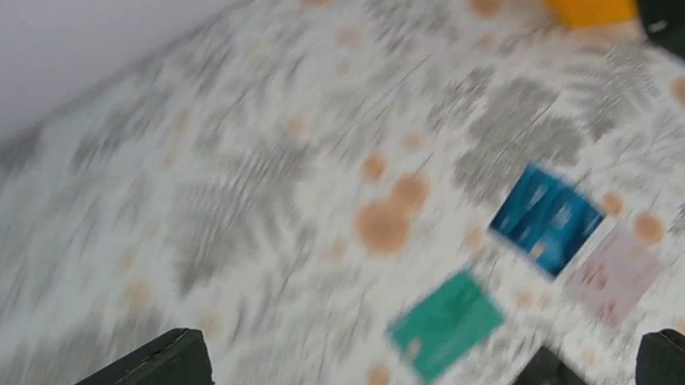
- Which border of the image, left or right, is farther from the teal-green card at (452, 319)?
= left
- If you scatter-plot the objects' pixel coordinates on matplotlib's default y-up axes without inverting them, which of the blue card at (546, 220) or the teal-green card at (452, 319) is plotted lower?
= the blue card
